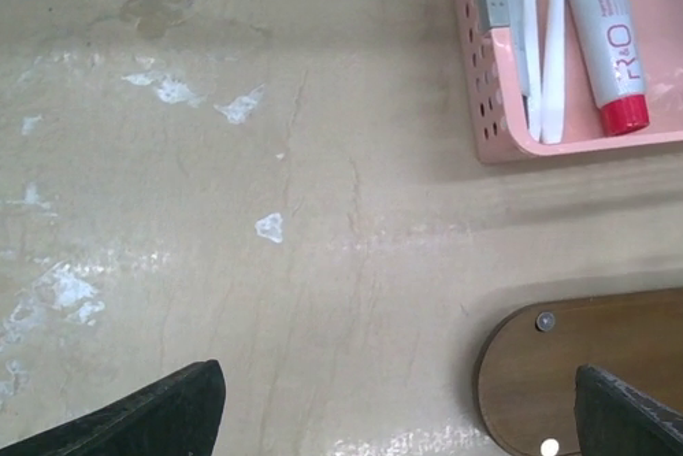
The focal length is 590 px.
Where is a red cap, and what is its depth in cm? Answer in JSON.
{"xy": [626, 111], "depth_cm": 37.0}
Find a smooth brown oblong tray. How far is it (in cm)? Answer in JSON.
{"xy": [630, 333], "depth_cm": 38.1}
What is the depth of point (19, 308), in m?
0.311
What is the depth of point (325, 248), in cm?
35.3
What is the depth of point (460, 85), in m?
0.374
